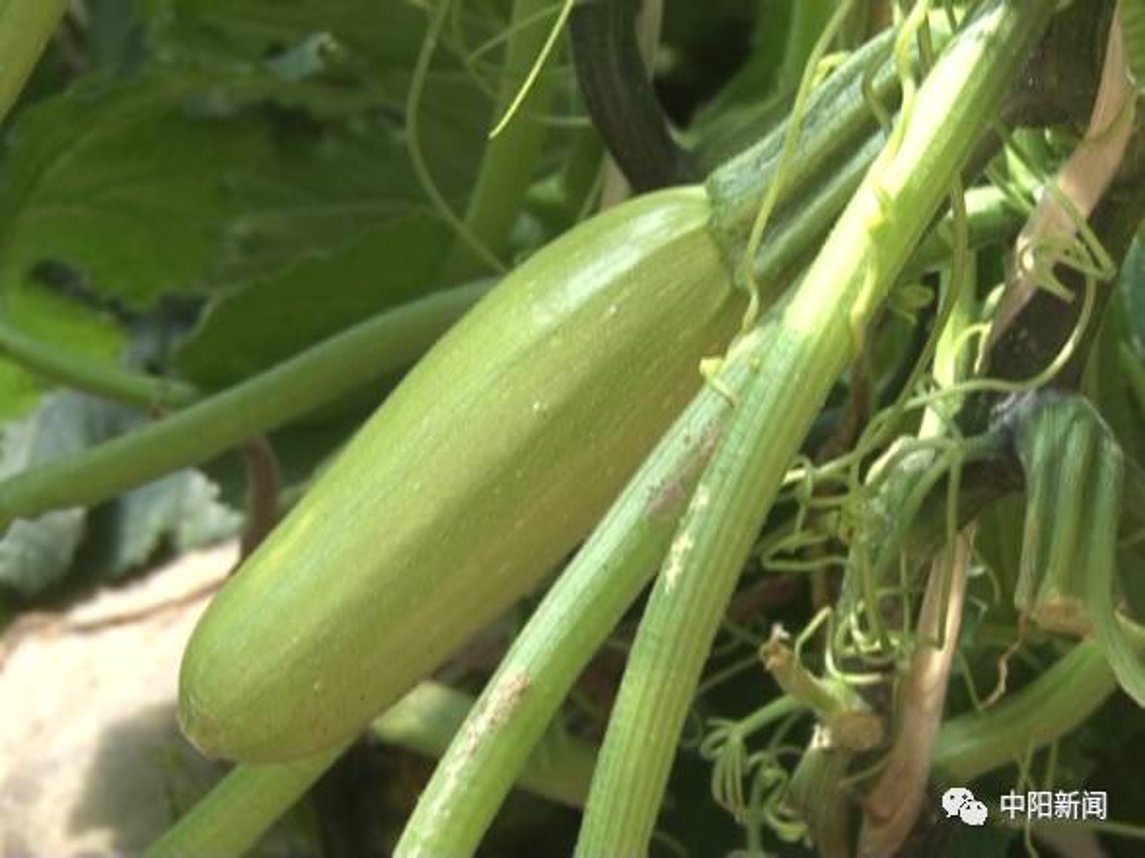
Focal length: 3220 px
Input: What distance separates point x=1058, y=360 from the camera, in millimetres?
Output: 854
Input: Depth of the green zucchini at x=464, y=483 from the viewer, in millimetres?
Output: 856
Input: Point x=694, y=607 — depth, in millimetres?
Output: 768
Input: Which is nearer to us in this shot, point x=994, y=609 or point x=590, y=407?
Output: point x=590, y=407
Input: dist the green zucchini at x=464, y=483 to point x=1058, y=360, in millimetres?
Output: 161
